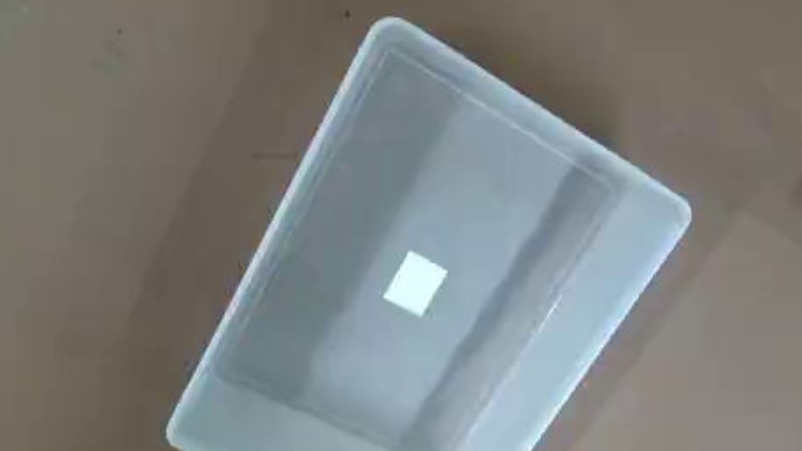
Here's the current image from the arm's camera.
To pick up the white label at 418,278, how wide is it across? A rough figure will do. Approx. 3 centimetres.
